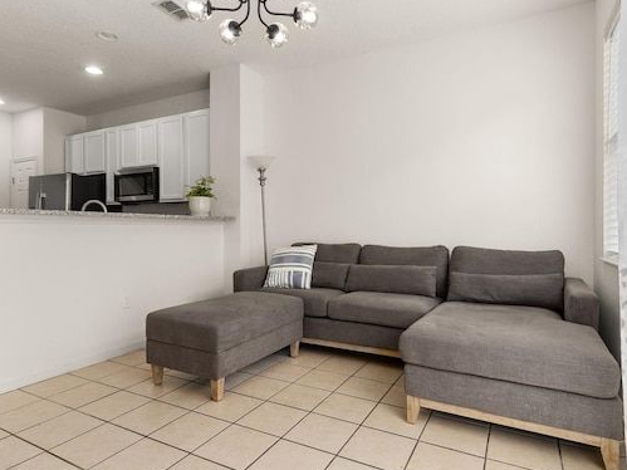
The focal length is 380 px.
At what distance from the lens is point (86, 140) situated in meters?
5.49

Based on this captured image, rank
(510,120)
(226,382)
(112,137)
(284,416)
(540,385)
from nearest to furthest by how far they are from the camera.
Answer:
(540,385) → (284,416) → (226,382) → (510,120) → (112,137)

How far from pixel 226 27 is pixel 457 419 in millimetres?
2436

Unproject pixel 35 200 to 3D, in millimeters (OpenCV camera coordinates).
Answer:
(-3699, -457, 5207)

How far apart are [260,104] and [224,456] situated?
12.0 ft

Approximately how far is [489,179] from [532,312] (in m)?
1.29

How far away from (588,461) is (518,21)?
126 inches

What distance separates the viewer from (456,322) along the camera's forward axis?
217cm

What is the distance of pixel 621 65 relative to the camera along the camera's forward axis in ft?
4.18

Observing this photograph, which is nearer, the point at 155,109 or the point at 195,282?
the point at 195,282

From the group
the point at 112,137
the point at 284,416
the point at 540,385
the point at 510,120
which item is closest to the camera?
the point at 540,385

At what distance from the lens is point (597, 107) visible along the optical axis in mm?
2845

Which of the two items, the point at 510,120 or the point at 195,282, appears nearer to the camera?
the point at 510,120

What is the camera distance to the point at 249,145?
4222 millimetres

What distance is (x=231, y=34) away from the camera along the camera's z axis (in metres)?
2.06

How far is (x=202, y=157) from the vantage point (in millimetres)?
4466

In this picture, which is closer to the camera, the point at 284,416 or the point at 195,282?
the point at 284,416

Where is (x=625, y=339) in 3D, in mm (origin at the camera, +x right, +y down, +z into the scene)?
(1046, 353, 1266)

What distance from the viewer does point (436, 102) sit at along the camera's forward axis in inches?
139

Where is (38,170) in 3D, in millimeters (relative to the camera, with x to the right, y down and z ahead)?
(-3925, -920, 5582)

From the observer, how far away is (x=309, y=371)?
2.80 metres

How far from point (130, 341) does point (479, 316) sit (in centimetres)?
277

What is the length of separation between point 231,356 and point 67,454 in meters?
0.90
